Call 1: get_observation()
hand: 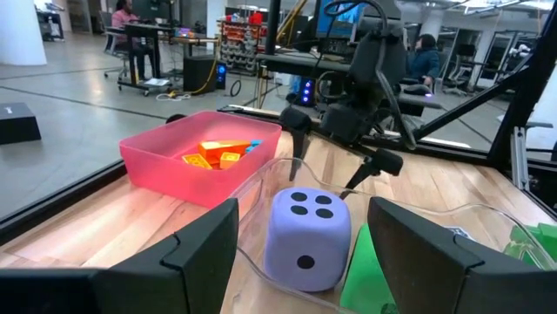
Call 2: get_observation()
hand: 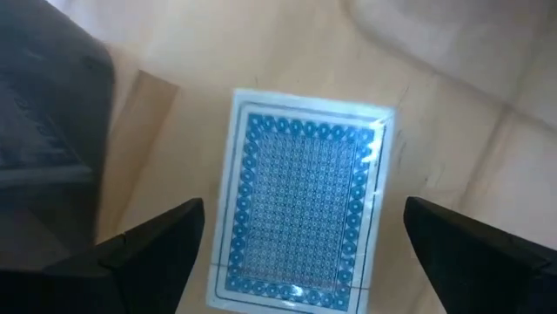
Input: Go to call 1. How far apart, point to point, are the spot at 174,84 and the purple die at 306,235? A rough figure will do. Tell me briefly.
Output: Approximately 5.0 meters.
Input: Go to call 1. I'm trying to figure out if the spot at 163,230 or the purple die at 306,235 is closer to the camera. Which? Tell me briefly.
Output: The purple die at 306,235 is nearer.
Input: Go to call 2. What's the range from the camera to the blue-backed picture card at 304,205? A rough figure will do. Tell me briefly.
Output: It's 0.1 meters away.
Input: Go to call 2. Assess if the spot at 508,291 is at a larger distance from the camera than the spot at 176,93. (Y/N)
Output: N.
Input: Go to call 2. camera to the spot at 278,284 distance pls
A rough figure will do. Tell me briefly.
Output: Roughly 0.1 meters.
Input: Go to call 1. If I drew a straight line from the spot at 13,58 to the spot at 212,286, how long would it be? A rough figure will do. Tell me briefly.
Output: I get 5.9 meters.
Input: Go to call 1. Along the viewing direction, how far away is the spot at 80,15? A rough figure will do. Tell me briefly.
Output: About 5.0 meters from the camera.
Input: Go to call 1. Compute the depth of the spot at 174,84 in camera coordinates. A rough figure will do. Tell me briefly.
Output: Around 4.7 meters.
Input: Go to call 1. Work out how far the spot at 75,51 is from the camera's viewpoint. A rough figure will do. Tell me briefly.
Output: The camera is 5.3 meters from the spot at 75,51.
